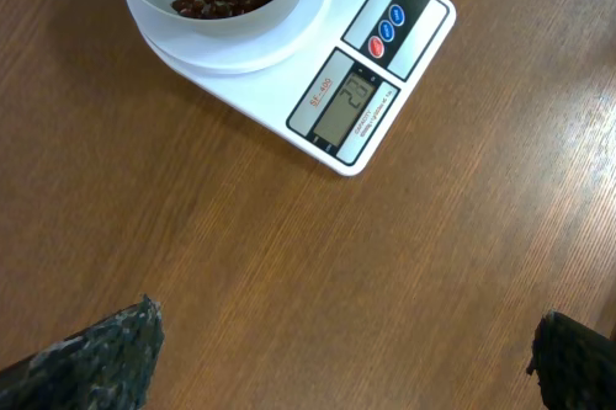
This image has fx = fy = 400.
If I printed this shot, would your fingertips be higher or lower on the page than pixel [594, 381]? Higher.
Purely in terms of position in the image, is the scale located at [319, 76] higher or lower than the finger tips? Higher.
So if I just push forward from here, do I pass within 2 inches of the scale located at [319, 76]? Yes.
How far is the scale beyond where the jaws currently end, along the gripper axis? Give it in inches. 8.5 inches.
